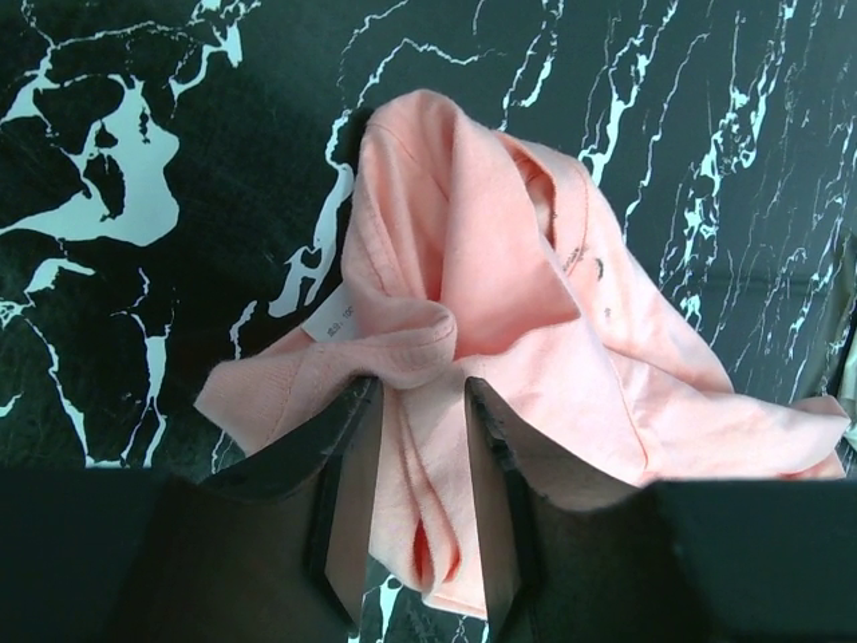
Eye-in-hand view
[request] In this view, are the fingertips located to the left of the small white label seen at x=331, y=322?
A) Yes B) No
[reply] B
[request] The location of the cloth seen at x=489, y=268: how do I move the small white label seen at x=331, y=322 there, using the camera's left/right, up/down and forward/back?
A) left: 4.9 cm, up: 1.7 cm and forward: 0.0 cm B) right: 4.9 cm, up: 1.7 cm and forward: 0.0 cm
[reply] B
